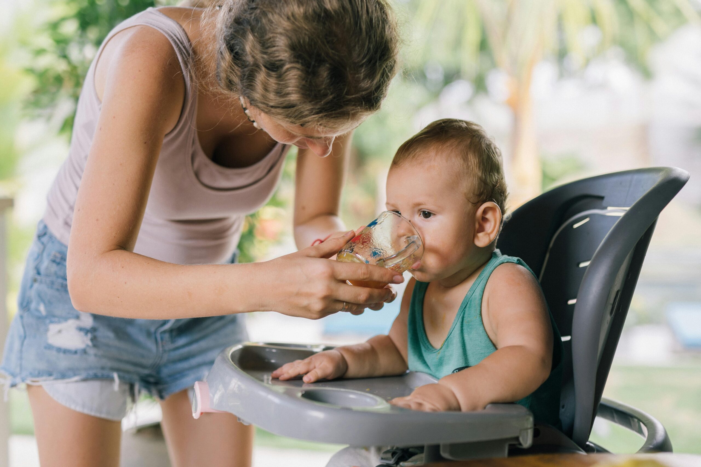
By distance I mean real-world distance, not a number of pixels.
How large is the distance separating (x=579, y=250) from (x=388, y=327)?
4462mm

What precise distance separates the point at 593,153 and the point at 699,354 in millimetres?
2219

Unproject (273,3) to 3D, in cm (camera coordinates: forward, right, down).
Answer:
(81, -10, -31)

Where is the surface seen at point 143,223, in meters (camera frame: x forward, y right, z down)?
(1.15, -0.40, -0.02)

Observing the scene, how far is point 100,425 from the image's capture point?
1.08 m

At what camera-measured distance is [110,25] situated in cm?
204

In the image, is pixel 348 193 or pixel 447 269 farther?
pixel 348 193

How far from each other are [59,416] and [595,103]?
5955 millimetres

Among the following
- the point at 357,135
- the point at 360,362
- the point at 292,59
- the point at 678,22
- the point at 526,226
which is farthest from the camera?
the point at 357,135

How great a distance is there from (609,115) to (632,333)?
2.22m

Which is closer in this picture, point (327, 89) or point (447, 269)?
point (327, 89)

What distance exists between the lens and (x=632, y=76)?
596 centimetres

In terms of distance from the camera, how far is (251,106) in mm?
910

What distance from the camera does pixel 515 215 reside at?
3.94ft

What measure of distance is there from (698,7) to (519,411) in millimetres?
6074

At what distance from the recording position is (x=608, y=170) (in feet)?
20.3

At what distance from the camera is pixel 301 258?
2.54 feet

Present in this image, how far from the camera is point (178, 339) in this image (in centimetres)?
122

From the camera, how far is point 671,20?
5496 mm

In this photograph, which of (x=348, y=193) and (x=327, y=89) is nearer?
(x=327, y=89)

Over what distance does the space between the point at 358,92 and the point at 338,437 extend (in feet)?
1.54

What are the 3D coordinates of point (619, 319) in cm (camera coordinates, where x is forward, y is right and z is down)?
(91, 41, 13)

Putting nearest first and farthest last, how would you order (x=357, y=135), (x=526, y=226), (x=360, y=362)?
(x=360, y=362)
(x=526, y=226)
(x=357, y=135)
